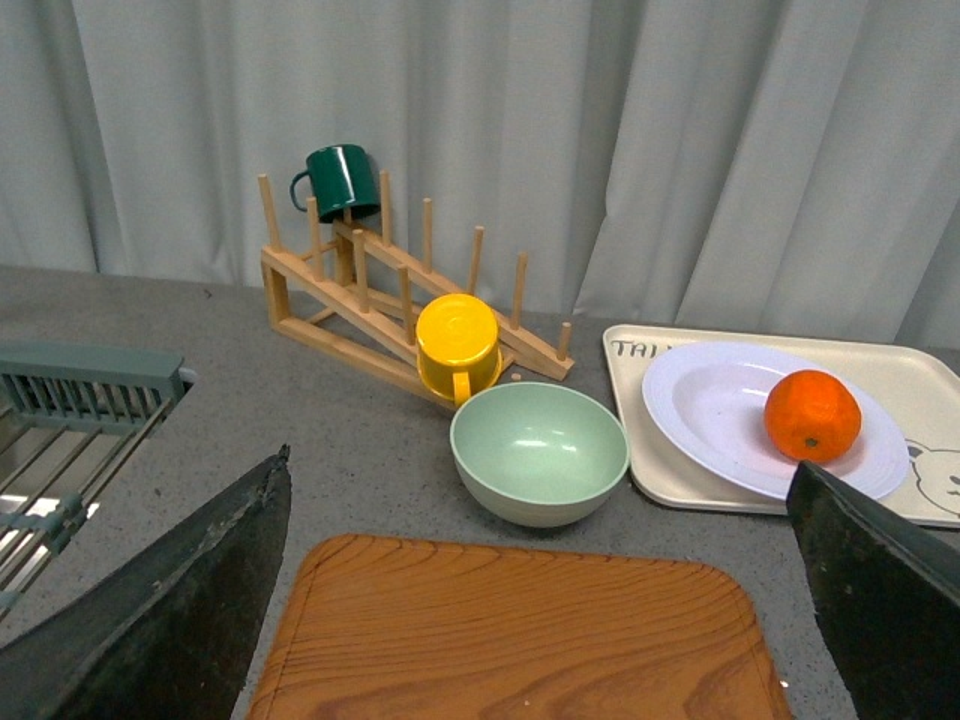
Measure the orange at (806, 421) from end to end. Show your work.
True span: about 7.7 cm
Opposite edges: (779, 449), (844, 384)
Span in the image = sqrt((844 - 779)^2 + (449 - 384)^2) = 92 px
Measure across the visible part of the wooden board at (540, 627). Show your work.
True span: about 30.6 cm
Opposite edges: (279, 627), (758, 627)
Span in the image = 758 - 279 = 479 px
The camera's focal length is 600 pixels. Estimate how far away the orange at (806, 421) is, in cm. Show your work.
Distance = focal length * true span / span in the image = 600 * 7.7 / 92 = 50.2 cm
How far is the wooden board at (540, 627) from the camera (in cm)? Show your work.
Distance = focal length * true span / span in the image = 600 * 30.6 / 479 = 38.3 cm
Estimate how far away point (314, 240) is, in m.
0.622
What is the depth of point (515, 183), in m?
0.648
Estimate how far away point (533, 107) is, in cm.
60.3
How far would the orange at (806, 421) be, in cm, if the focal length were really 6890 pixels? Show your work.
Distance = focal length * true span / span in the image = 6890 * 7.7 / 92 = 576.7 cm
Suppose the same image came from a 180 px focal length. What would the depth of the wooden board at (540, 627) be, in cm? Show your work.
Distance = focal length * true span / span in the image = 180 * 30.6 / 479 = 11.5 cm
